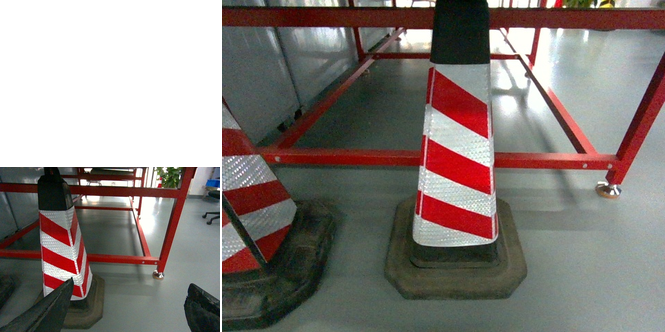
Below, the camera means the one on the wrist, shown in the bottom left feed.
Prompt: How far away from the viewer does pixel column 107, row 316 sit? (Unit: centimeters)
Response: 70.4 cm

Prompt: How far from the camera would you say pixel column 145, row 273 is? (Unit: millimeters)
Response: 1011 mm

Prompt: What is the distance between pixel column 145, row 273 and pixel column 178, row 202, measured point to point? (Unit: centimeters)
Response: 52.3 cm

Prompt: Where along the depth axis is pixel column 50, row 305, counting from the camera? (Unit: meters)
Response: 0.073 m

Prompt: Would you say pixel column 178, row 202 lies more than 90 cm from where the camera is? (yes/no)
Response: no

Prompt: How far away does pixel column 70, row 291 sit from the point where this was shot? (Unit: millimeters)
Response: 111 mm

